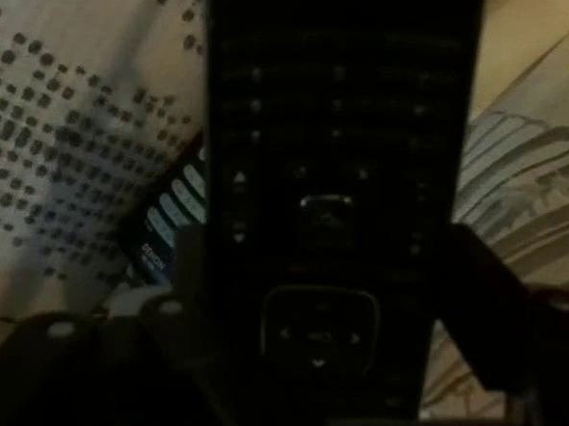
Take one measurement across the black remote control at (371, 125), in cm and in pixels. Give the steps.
True size ≈ 5.2 cm
Edges: (208, 117), (464, 130)
Size in the image = √((464 − 208)² + (130 − 117)²) = 256 px
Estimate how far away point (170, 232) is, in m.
0.31
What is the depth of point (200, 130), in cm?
31.2
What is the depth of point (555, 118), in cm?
25.8
